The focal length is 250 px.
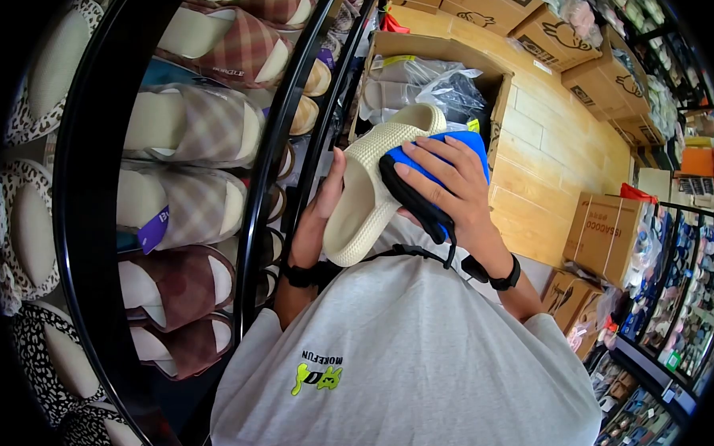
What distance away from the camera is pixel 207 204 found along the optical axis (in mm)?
241

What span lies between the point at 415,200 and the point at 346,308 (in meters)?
0.153

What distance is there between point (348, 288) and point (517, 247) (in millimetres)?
1670

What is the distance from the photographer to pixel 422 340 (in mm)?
232

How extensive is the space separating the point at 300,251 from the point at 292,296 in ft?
0.273

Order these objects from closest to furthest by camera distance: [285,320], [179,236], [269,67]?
1. [179,236]
2. [269,67]
3. [285,320]

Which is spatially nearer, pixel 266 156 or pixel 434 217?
pixel 434 217

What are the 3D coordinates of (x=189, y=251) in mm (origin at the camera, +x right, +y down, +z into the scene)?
(-232, 38, 278)

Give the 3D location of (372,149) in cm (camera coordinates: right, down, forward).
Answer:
(1.6, -8.2, 26.3)

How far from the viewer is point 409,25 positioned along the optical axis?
4.837 ft

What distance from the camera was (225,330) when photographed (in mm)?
343

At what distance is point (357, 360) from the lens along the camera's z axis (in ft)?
0.707

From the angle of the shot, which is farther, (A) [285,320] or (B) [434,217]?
(A) [285,320]

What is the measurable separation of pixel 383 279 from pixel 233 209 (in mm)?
228

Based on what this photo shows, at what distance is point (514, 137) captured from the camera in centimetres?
140.3

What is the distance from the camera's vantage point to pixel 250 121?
0.935ft

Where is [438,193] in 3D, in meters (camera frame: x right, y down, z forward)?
(0.081, -0.030, 0.234)

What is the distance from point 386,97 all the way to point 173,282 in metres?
0.714

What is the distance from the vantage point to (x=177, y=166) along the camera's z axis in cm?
24.0

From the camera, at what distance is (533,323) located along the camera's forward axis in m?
0.310

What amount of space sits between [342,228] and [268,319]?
0.588 ft

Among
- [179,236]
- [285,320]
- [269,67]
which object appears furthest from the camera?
[285,320]

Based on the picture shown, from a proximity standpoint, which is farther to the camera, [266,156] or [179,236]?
[266,156]
